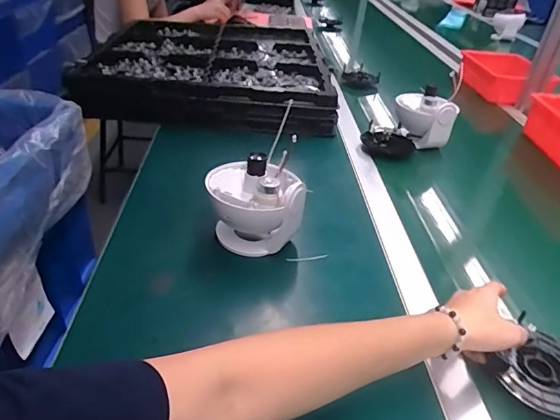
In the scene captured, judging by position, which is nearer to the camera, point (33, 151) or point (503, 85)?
point (33, 151)

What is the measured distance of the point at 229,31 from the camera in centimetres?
111.2

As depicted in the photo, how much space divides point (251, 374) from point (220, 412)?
0.031m

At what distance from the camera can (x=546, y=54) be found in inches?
38.88

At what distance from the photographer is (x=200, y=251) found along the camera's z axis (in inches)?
21.81

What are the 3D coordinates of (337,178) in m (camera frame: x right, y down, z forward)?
(0.093, -0.051, 0.720)

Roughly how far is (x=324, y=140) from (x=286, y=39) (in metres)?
0.443

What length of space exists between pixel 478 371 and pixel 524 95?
844mm

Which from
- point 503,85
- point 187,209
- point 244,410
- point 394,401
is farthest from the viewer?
point 503,85

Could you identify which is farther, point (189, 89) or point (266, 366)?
point (189, 89)

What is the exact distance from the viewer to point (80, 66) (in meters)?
0.852

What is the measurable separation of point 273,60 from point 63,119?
58.7cm

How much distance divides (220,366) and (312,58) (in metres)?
0.873

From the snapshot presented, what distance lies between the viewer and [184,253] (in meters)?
0.547

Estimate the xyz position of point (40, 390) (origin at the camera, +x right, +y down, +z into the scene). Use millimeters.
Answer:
(-115, 87, 213)

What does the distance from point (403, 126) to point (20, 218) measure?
0.685 meters

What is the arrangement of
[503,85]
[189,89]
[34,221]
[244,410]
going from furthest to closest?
[503,85]
[189,89]
[34,221]
[244,410]

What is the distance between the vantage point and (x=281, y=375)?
1.013 ft

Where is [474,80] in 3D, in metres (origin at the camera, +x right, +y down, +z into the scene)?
(0.488, -0.323, 1.107)

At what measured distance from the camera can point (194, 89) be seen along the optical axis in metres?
0.776

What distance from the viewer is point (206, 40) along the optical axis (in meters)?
1.082

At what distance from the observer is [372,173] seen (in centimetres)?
75.2

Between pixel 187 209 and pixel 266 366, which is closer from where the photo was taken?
pixel 266 366
